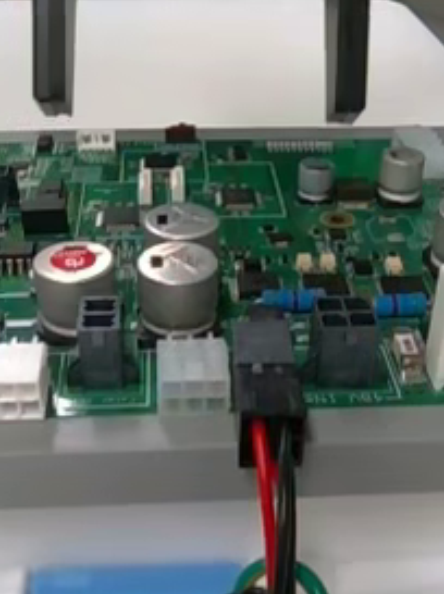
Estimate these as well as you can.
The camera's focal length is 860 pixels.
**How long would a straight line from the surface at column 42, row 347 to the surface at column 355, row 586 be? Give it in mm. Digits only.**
95

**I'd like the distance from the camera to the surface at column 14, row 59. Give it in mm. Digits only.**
870

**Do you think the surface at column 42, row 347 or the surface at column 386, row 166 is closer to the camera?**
surface at column 42, row 347

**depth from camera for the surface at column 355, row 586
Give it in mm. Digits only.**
200

